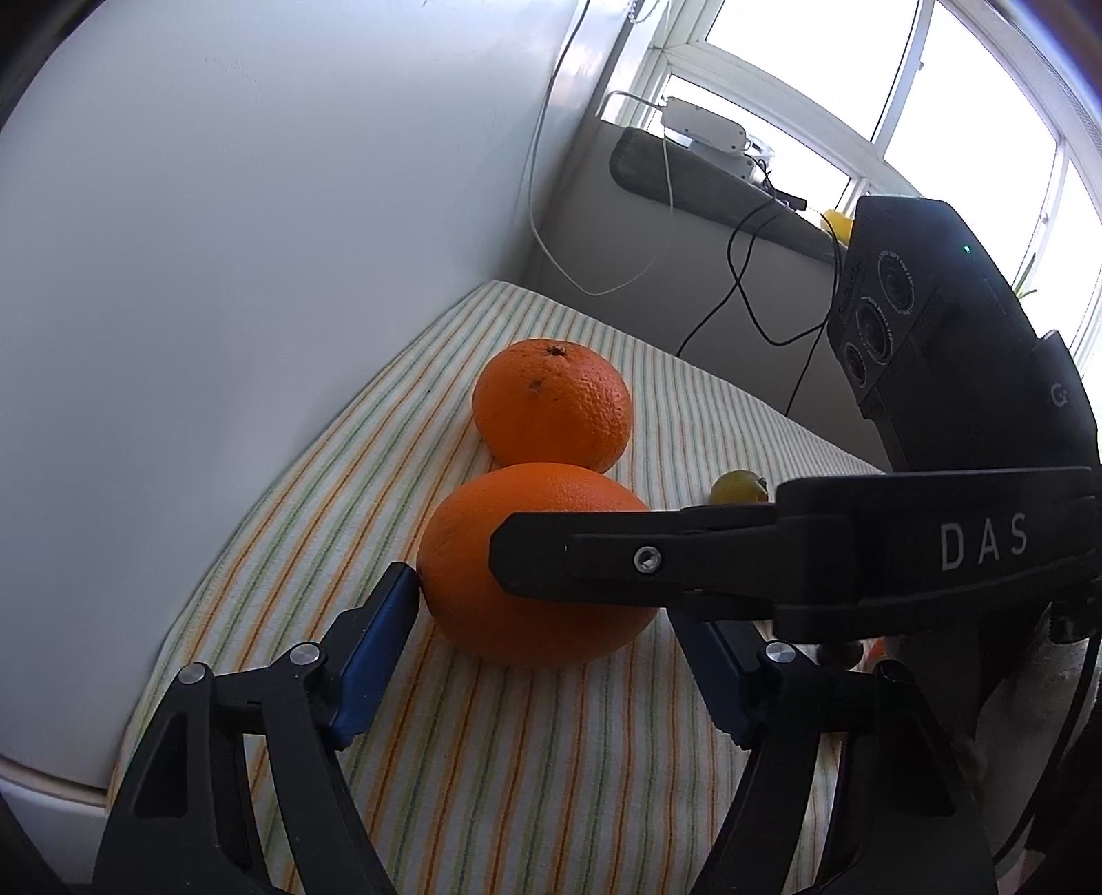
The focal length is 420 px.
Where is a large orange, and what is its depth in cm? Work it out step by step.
Position in the image: (549, 399)
Endpoints: (473, 398), (631, 409)
Size in the image = sqrt((631 - 473)^2 + (409 - 398)^2) = 158 px
Real size ≈ 7.1 cm
Depth = focal length * real size / size in the image = 420 * 7.1 / 158 = 18.9 cm
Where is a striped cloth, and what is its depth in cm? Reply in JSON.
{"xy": [594, 778], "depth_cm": 10.5}
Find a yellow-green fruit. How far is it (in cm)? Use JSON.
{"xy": [740, 486], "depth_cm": 21.4}
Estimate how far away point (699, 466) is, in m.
0.255
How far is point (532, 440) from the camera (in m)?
0.175
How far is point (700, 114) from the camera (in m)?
0.387
